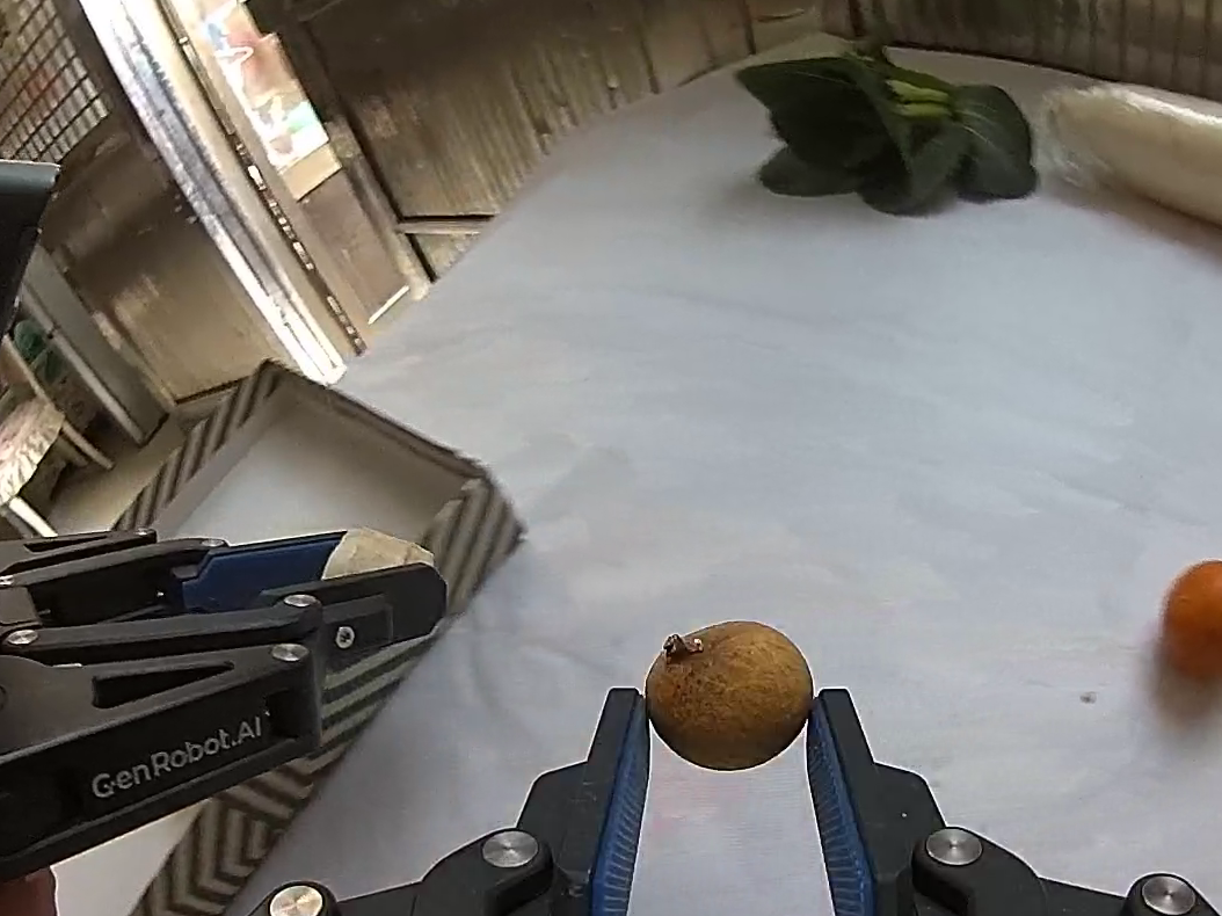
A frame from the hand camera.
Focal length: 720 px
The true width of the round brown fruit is 3 centimeters.
